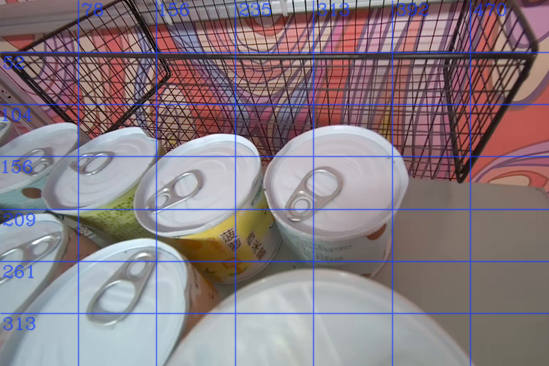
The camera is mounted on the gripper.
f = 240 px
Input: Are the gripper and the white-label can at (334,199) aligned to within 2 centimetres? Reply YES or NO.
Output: NO
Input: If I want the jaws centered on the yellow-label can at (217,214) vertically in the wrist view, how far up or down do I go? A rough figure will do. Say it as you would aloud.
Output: three centimetres up
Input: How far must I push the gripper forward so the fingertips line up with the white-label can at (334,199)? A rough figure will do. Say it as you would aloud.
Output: four centimetres
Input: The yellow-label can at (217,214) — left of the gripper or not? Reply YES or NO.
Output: YES
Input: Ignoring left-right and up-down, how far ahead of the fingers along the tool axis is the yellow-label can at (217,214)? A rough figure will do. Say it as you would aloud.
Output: five centimetres
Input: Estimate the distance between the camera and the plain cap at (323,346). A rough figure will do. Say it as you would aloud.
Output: seven centimetres
